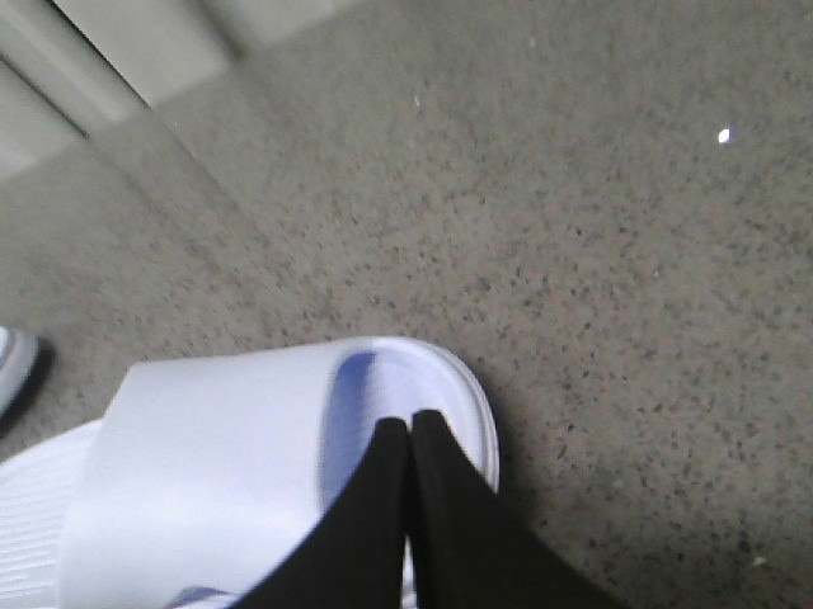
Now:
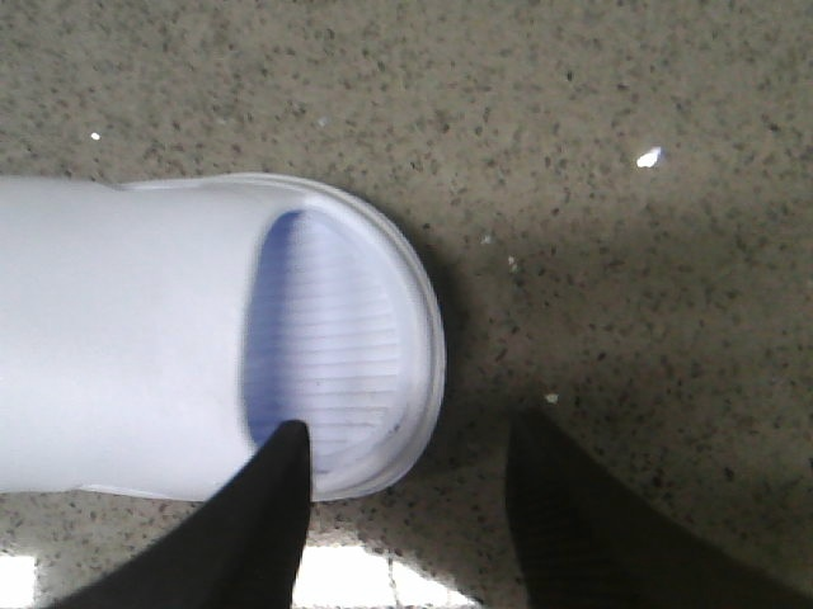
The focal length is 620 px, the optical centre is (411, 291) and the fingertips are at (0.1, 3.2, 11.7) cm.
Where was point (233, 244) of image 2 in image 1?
[313, 375]
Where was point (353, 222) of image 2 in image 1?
[411, 348]
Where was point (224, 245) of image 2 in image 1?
[306, 377]
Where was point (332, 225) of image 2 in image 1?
[398, 359]
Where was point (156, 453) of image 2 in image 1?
[246, 542]
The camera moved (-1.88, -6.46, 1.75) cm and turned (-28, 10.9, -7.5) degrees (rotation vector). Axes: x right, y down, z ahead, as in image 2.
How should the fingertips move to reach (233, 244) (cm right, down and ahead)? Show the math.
In image 1: (313, 375)
Lens distortion: small
Without the rotation = (313, 375) rotated by (28, -10.9, 7.5) degrees = (184, 33)
Disparity in y = 33 − 244 = -211 px
Pixels from centre = 33 − 291 = -258 px
Depth = (focal length × move down − pixels from centre × move ahead) / disparity = (620 × (-6.46) − (-258) × 1.75) / (-211) = (-4005.2 − (-451.5)) / (-211) = -3553.7 / (-211) = 16.8 cm
Right of the camera = (x − centre x) × depth / focal length = (233 − 411) × 16.8 / 620 = -4.8 cm
Down from the camera = (y − centre y) × depth / focal length = (244 − 291) × 16.8 / 620 = -1.3 cm
From the fingertips = (right, down, depth) − fingertips = (-4.8, -1.3, 16.8) − (0.1, 3.2, 11.7) = (-4.9, -4.5, 5.1) cm
Would closing now pinch that exact spot? no
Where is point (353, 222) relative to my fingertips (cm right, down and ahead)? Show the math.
In image 1: (411, 348)
Lens distortion: small
Without the rotation = (411, 348) rotated by (28, -10.9, 7.5) degrees = (298, 20)
Disparity in y = 20 − 222 = -202 px
Pixels from centre = 20 − 291 = -271 px
Depth = (focal length × move down − pixels from centre × move ahead) / disparity = (620 × (-6.46) − (-271) × 1.75) / (-202) = (-4005.2 − (-474.25)) / (-202) = -3530.95 / (-202) = 17.5 cm
Right of the camera = (x − centre x) × depth / focal length = (353 − 411) × 17.5 / 620 = -1.6 cm
Down from the camera = (y − centre y) × depth / focal length = (222 − 291) × 17.5 / 620 = -1.9 cm
From the fingertips = (right, down, depth) − fingertips = (-1.6, -1.9, 17.5) − (0.1, 3.2, 11.7) = (-1.7, -5.1, 5.8) cm
Would closing now pinch that exact spot? no
